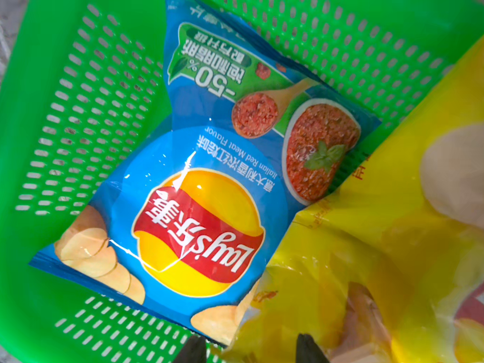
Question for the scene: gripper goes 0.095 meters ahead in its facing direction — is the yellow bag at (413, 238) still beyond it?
no
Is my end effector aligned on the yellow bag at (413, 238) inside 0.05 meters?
no
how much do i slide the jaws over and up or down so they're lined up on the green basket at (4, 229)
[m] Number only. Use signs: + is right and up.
-0.153, 0.013
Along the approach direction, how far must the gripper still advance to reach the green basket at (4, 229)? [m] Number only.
0.063
